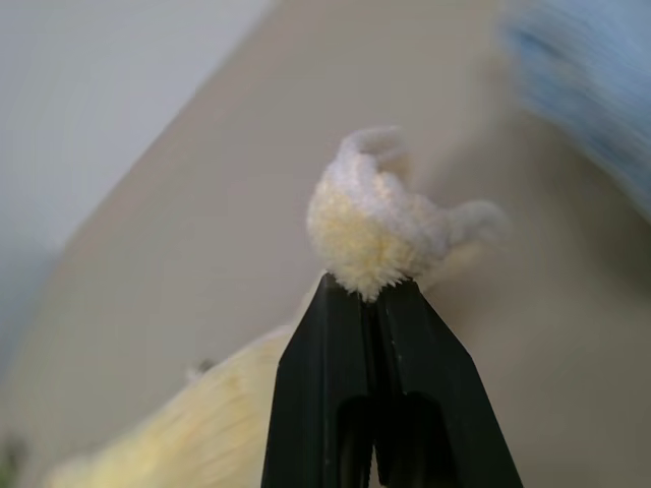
What is the depth value of the spot at (449,234) (cm)?
Answer: 7.8
From this vantage point, how far off is the spot at (361,203) (cm)?
Answer: 7.6
How far apart are the spot at (361,203) and the spot at (401,210) in real space, point to point (cm)?
Answer: 0.8
Tell me how far into the scene the spot at (363,357) sits, measured from the camera. Report lengths in cm.
Answer: 6.4
Let me check the distance from the spot at (449,234) to the spot at (431,348). Report lengths in cm.
Answer: 2.4
If I'm looking through this camera, how far away is the spot at (431,348) (cm)?
Answer: 6.5
how far apart the spot at (425,348) and the spot at (363,357)
Report lengths in cm.
Answer: 1.0
